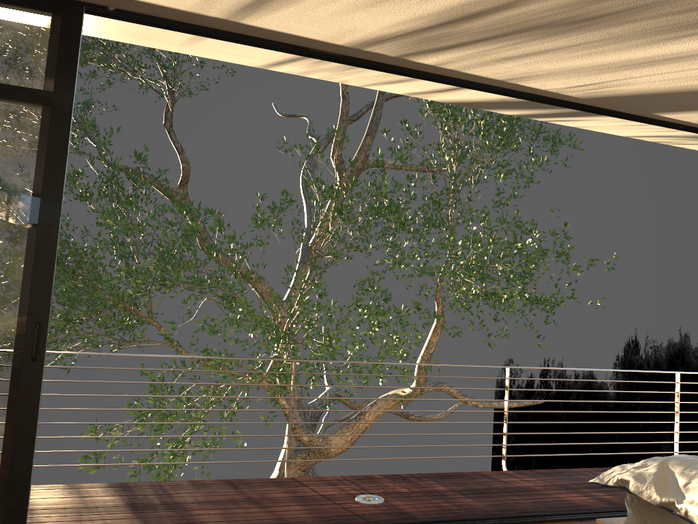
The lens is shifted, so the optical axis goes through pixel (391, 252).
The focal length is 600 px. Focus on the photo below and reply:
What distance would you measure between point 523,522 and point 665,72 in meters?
2.49

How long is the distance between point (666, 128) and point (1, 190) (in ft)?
13.1

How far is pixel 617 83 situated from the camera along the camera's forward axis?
3.15 metres

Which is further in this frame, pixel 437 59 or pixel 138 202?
pixel 138 202

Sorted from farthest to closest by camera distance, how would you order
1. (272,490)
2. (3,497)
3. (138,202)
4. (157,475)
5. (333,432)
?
(333,432)
(138,202)
(157,475)
(272,490)
(3,497)

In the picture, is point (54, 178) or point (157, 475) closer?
point (54, 178)

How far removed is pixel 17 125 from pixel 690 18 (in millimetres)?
2819

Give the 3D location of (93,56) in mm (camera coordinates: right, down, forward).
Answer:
(-4552, -2992, 9204)

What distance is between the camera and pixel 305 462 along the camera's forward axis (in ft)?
37.3

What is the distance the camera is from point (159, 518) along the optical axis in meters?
3.10

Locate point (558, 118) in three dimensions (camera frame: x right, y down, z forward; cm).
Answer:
(120, -96, 432)

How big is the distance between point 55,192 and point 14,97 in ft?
1.49

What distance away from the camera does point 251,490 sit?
3647 millimetres

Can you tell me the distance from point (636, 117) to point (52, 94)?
3.33m

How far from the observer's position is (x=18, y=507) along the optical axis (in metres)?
2.61

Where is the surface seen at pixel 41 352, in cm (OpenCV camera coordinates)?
(-155, 44, 267)

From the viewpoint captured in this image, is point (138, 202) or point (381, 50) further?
point (138, 202)

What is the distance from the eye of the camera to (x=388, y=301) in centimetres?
809

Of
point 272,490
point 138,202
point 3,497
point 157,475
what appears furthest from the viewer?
point 138,202

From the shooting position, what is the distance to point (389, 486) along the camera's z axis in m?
3.90

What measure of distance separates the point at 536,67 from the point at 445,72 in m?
0.54

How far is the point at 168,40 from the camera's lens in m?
3.40

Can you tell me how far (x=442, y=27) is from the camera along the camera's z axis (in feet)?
8.49
